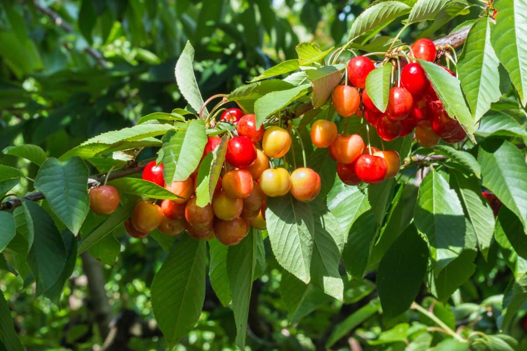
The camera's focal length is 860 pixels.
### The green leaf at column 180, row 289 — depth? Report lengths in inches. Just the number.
24.9

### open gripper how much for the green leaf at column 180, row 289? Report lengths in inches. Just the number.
1.6

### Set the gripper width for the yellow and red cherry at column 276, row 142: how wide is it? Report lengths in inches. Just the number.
0.8

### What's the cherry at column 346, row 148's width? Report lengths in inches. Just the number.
0.8

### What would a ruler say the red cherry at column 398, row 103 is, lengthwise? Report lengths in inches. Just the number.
0.9

